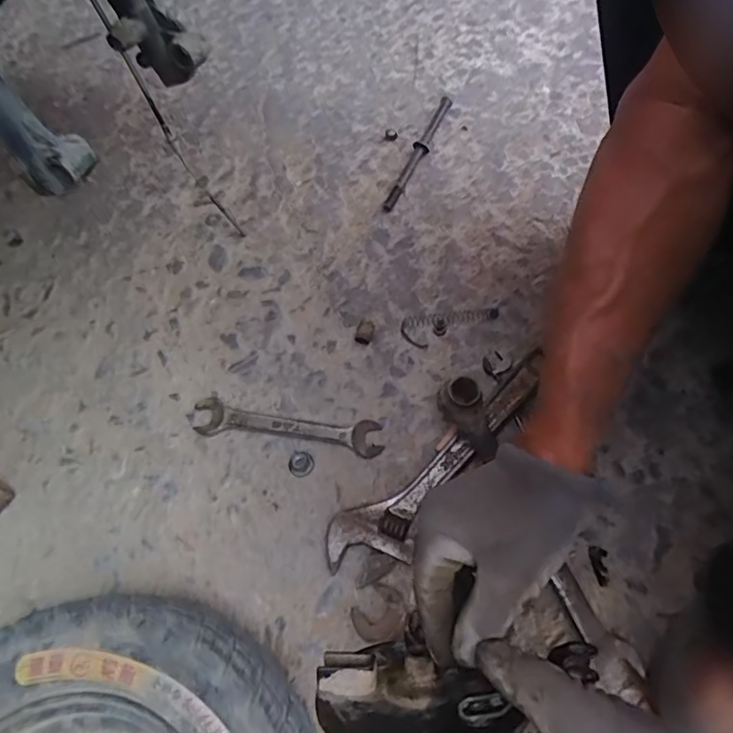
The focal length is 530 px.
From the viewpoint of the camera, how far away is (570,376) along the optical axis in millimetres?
313

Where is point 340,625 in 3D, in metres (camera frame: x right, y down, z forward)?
(-0.022, 0.215, 0.442)

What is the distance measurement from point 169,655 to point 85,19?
933 millimetres

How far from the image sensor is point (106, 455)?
1.732 ft

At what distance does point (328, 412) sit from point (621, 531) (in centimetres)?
28.3

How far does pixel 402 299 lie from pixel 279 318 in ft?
0.452

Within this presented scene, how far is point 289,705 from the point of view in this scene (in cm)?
36.4

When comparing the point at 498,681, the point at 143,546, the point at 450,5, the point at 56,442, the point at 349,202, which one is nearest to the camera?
the point at 498,681

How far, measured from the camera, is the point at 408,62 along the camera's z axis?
2.566ft

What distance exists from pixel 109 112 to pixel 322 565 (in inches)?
27.54

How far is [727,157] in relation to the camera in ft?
1.036

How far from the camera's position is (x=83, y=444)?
533mm

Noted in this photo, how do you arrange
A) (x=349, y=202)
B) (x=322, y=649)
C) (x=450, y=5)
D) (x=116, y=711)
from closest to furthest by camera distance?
(x=116, y=711) < (x=322, y=649) < (x=349, y=202) < (x=450, y=5)

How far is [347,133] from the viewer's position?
0.721m

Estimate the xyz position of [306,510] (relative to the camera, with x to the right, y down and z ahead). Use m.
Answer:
(-0.054, 0.131, 0.482)

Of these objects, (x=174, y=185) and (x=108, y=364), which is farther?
(x=174, y=185)

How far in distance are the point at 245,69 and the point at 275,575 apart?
0.722m

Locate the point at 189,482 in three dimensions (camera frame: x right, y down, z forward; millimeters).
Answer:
(-170, 112, 509)

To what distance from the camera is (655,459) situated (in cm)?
48.4

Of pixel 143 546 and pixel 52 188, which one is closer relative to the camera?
pixel 52 188

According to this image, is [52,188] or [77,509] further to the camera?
[77,509]

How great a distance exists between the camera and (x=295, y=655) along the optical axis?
1.418 feet

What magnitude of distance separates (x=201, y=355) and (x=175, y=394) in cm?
5.1
